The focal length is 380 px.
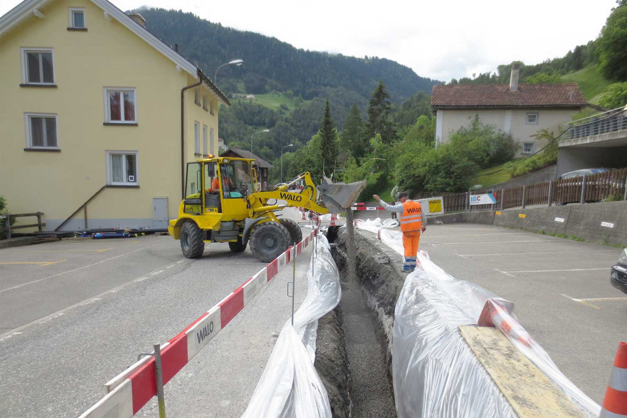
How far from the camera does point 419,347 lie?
3.12 m

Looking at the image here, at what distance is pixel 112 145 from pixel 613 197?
18488 millimetres

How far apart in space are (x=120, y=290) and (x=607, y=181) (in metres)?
15.0

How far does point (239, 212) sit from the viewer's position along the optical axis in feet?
31.7

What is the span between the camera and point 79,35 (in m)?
15.2

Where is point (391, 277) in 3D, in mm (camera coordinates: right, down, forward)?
(1193, 1043, 5809)

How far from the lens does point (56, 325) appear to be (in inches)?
204

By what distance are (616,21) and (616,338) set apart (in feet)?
136

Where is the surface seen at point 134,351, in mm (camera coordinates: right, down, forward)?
(-2021, 1613, 4289)

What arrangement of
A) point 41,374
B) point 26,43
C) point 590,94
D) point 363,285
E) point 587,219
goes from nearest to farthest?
point 41,374 → point 363,285 → point 587,219 → point 26,43 → point 590,94

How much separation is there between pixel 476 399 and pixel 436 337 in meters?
0.81

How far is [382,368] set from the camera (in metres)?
4.60

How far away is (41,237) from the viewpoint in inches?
568

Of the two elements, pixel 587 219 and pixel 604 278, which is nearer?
pixel 604 278

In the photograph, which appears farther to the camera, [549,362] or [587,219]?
[587,219]

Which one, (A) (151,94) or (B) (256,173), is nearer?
(B) (256,173)

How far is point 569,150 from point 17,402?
26938mm

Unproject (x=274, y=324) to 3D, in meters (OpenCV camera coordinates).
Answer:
(-0.51, 1.51, 4.99)

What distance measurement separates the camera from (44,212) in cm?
1545

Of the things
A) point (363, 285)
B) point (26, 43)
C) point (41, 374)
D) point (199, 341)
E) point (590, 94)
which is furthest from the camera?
point (590, 94)

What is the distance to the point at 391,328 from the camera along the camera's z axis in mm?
4660

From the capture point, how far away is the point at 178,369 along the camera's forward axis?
210cm

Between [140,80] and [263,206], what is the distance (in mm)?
9658
